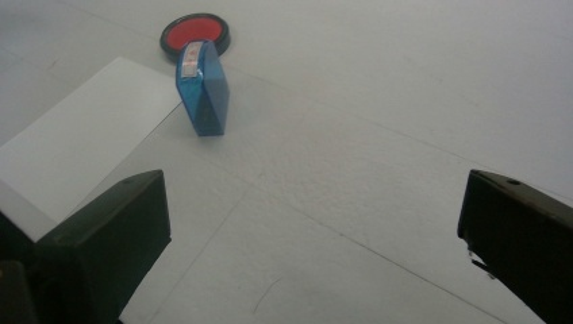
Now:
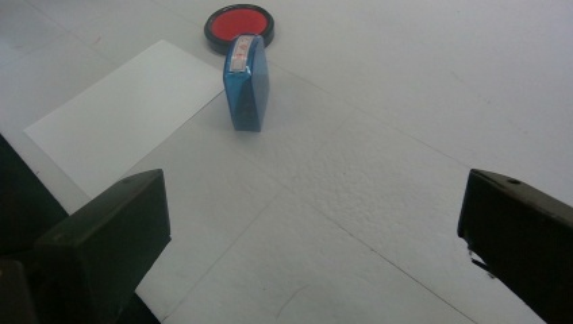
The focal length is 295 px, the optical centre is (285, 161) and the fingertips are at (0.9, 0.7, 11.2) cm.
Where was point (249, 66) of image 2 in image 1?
[200, 70]
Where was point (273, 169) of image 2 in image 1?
[239, 169]
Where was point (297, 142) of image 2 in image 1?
[261, 140]
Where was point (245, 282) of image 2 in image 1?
[219, 284]
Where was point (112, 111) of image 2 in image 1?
[73, 132]
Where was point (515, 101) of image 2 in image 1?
[465, 77]
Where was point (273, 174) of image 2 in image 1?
[239, 174]
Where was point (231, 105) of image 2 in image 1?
[190, 112]
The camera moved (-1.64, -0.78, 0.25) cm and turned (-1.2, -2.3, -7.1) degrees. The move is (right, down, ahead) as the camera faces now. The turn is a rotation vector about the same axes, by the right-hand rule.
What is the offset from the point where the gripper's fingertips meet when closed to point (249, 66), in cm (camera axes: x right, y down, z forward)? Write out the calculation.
Match in image 1: (200, 70)
Lens distortion: small
Without the rotation = (200, 70) rotated by (1.2, 2.3, 7.1) degrees = (224, 55)
Shift in x = 224 − 249 = -25 px
Pixels from centre = 224 − 285 = -61 px
Depth = (focal length × move right − pixels from centre × move ahead) ÷ shift = (295 × (-1.64) − (-61) × 0.25) ÷ (-25) = (-483.8 − (-15.25)) ÷ (-25) = -468.55 ÷ (-25) = 18.7 cm
Right of the camera = (x − centre x) × depth ÷ focal length = (249 − 285) × 18.7 ÷ 295 = -2.3 cm
Down from the camera = (y − centre y) × depth ÷ focal length = (66 − 161) × 18.7 ÷ 295 = -6.0 cm
From the fingertips = (right, down, depth) − fingertips = (-2.3, -6.0, 18.7) − (0.9, 0.7, 11.2) = (-3.2, -6.7, 7.5) cm
Between the fingers? no
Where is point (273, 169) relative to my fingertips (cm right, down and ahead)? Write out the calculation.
Match in image 1: (239, 169)
Lens distortion: small
Without the rotation = (239, 169) rotated by (1.2, 2.3, 7.1) degrees = (251, 158)
Shift in x = 251 − 273 = -22 px
Pixels from centre = 251 − 285 = -34 px
Depth = (focal length × move right − pixels from centre × move ahead) ÷ shift = (295 × (-1.64) − (-34) × 0.25) ÷ (-22) = (-483.8 − (-8.5)) ÷ (-22) = -475.3 ÷ (-22) = 21.6 cm
Right of the camera = (x − centre x) × depth ÷ focal length = (273 − 285) × 21.6 ÷ 295 = -0.9 cm
Down from the camera = (y − centre y) × depth ÷ focal length = (169 − 161) × 21.6 ÷ 295 = 0.6 cm
From the fingertips = (right, down, depth) − fingertips = (-0.9, 0.6, 21.6) − (0.9, 0.7, 11.2) = (-1.8, -0.1, 10.4) cm
Between the fingers? no
